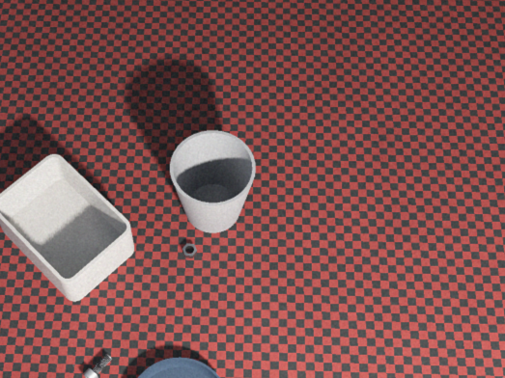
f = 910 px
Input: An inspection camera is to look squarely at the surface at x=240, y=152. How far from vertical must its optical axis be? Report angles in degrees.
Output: 81
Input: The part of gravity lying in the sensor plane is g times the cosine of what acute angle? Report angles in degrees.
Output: 63
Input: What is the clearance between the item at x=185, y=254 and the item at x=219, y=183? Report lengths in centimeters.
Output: 2
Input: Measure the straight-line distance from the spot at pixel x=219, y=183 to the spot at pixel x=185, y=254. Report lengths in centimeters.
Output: 9
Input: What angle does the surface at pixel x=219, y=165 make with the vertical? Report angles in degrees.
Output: 8
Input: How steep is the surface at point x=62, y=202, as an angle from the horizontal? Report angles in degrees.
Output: 0
